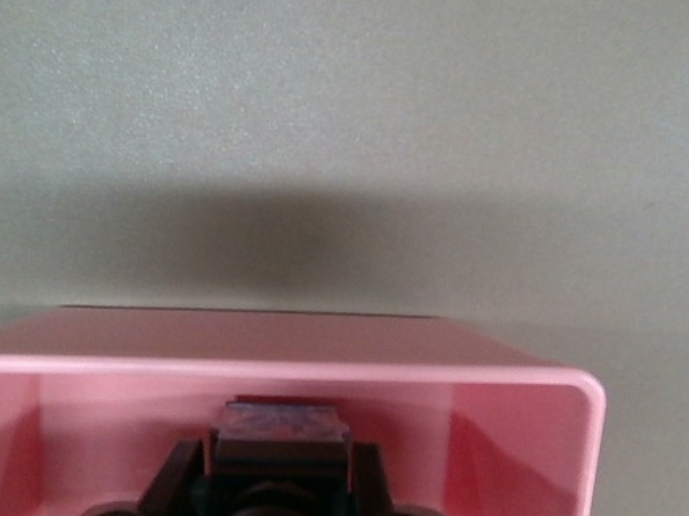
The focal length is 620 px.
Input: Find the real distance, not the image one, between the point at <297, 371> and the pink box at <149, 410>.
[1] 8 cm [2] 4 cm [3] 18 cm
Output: 1
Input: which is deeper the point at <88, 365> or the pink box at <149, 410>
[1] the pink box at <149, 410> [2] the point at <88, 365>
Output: 1
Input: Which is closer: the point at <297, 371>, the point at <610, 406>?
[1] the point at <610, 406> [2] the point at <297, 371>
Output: 2
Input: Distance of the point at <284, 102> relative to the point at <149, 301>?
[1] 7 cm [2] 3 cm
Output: 1
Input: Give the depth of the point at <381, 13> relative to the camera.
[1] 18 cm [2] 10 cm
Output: 1
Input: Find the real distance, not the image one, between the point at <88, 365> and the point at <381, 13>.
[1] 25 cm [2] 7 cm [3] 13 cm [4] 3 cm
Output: 3
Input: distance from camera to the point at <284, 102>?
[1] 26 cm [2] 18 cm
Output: 2
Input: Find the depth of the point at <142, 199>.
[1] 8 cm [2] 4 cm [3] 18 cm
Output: 3
